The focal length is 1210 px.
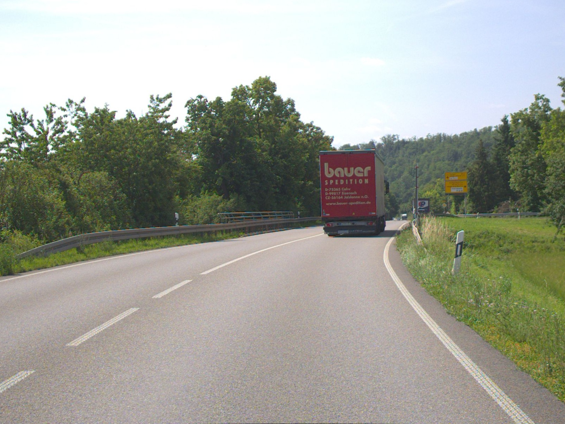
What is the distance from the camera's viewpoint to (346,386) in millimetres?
9694

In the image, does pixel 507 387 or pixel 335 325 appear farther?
pixel 335 325

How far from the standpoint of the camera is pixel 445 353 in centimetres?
1176

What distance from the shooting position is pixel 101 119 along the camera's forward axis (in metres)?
56.1

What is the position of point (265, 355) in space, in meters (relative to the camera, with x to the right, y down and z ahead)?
(-0.16, 1.35, 11.50)

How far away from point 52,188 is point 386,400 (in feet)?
114

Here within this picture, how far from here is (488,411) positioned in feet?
28.3

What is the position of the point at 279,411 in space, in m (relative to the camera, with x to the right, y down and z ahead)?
(-0.02, 1.39, 8.50)

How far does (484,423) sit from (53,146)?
49896mm

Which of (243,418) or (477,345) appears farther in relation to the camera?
(477,345)

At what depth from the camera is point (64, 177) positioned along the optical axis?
45728mm

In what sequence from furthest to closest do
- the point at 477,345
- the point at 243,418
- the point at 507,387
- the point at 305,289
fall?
the point at 305,289
the point at 477,345
the point at 507,387
the point at 243,418

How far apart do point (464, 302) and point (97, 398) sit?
9.06 meters

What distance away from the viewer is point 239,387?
958cm

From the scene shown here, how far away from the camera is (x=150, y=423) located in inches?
318

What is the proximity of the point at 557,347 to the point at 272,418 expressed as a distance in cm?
472

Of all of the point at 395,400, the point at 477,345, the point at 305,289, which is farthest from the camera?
the point at 305,289

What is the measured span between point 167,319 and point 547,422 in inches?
290

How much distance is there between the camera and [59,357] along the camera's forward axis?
11295 millimetres

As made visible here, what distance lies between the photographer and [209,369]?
34.7 ft

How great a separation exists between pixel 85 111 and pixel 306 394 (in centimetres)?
4894

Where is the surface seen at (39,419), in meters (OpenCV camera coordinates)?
(-1.64, 1.39, 8.17)

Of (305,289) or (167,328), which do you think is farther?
(305,289)
